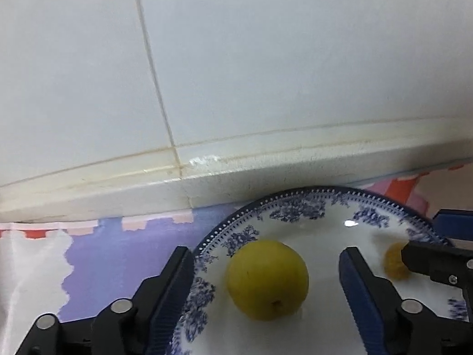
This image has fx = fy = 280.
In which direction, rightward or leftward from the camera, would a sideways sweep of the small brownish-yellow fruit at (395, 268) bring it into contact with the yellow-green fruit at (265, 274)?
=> Leftward.
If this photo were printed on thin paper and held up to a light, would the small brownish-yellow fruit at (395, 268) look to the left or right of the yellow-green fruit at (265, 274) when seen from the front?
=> Right.
